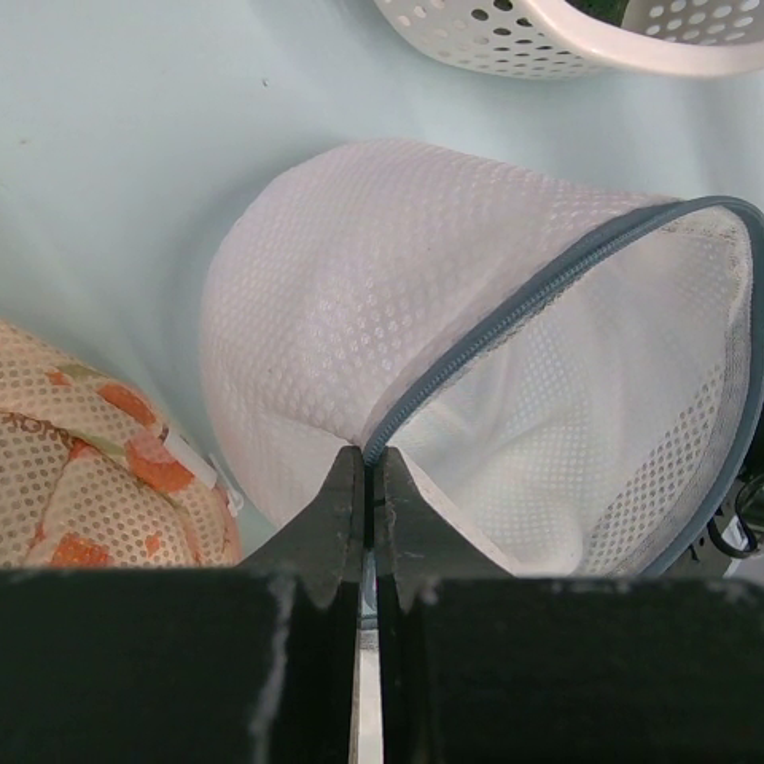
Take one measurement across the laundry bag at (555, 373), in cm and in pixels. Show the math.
True size ≈ 18.8 cm
Edge pixels: (201, 310), (758, 409)
Size in the image = sqrt((758 - 201)^2 + (409 - 310)^2) = 566 px
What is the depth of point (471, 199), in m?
0.161
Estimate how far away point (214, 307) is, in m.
0.198
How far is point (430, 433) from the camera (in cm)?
26.5
